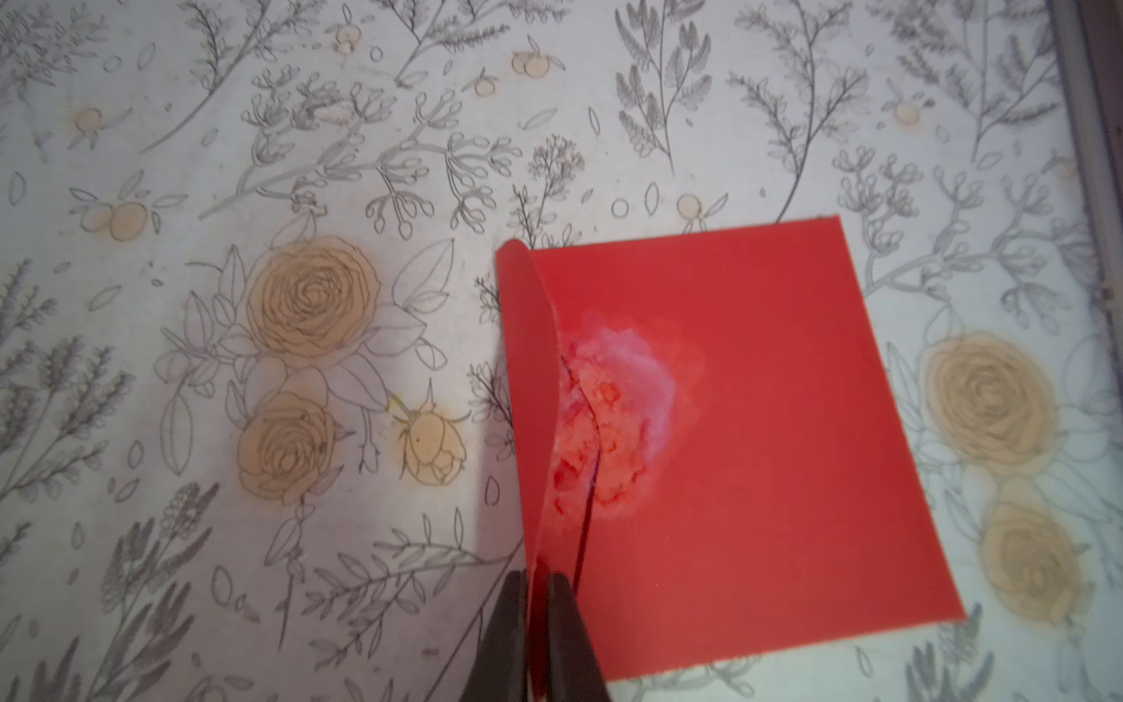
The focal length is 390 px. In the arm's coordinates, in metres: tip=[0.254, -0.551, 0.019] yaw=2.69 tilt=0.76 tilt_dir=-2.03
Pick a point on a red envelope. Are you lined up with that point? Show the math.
Red envelope: pixel (759, 455)
Spot straight below the gripper: (548, 586)
Offset right in the picture ≈ 0.059 m
Offset up in the picture ≈ 0.030 m
Picture right, in the arm's axes = (cos(yaw), sin(yaw)) = (cos(2.69), sin(2.69)) = (-0.900, 0.436)
Picture up, in the arm's axes = (-sin(yaw), cos(yaw)) = (-0.436, -0.900)
Move = offset right · picture right + offset up · picture up = 0.059 · (-0.900, 0.436) + 0.030 · (-0.436, -0.900) = (-0.066, -0.001) m
New position = tip + move = (0.254, -0.551) + (-0.066, -0.001) = (0.188, -0.552) m
Distance to move = √((-0.066)² + (-0.001)²) = 0.066 m
Lined up (within 0.02 m)? 0.066 ≥ 0.02, so no
